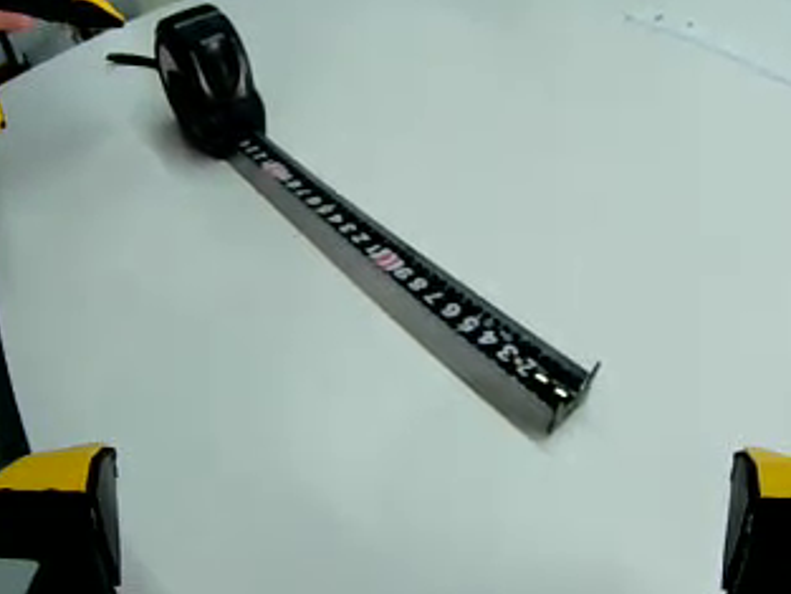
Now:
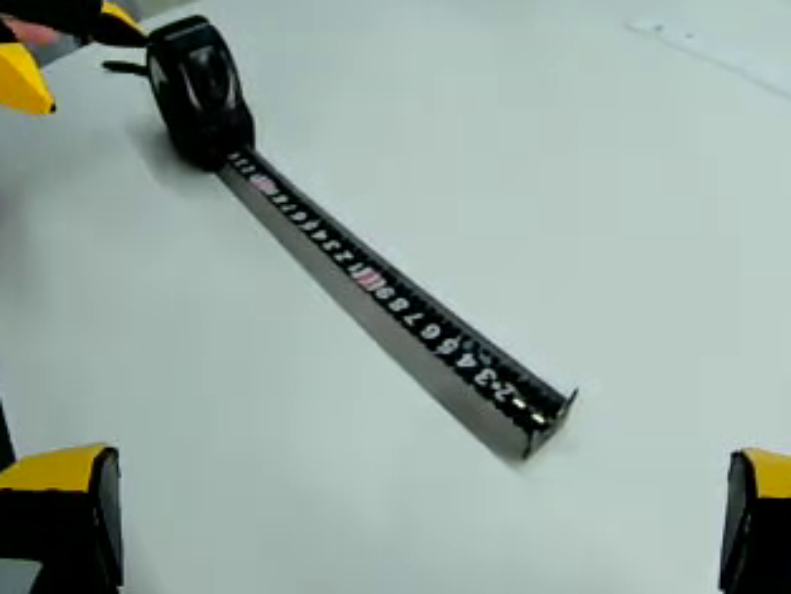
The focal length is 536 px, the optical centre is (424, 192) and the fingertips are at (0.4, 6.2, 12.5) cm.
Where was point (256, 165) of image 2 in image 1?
[267, 151]
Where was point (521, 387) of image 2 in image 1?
[543, 362]
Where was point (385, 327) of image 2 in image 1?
[405, 307]
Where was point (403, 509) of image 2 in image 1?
[408, 499]
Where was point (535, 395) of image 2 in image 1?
[557, 370]
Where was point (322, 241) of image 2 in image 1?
[338, 224]
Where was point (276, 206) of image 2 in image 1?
[291, 191]
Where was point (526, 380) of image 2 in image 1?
[547, 355]
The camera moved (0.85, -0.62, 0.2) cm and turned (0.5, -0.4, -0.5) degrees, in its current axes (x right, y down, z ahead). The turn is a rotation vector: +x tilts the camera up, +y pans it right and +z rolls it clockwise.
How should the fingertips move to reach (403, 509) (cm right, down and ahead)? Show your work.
Match in image 1: (408, 499)
Lens distortion: too large to triangulate
Estimated depth ≈ 16.1 cm
Right of the camera ≈ -0.7 cm
Down from the camera ≈ 10.8 cm
From the fingertips = (right, down, depth) − fingertips = (-0.7, 10.8, 16.1) − (0.4, 6.2, 12.5) = (-1.1, 4.6, 3.6) cm
Between the fingers? no
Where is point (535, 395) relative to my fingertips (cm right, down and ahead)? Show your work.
Match in image 1: (557, 370)
Lens distortion: small
Corrected for the turn = (557, 370) rotated by (-0.5, 0.4, 0.5) degrees = (560, 377)
Disparity in x = 560 − 535 = 25 px
Pixels from centre = 560 − 424 = 136 px
Depth = (focal length × move right − pixels from centre × move ahead) ÷ disparity = (536 × 0.85 − 136 × 0.2) ÷ 25 = (455.6 − 27.2) ÷ 25 = 428.4 ÷ 25 = 17.1 cm
Right of the camera ≈ 3.8 cm
Down from the camera ≈ 7.0 cm
From the fingertips = (right, down, depth) − fingertips = (3.8, 7.0, 17.1) − (0.4, 6.2, 12.5) = (3.4, 0.8, 4.6) cm
Between the fingers? no
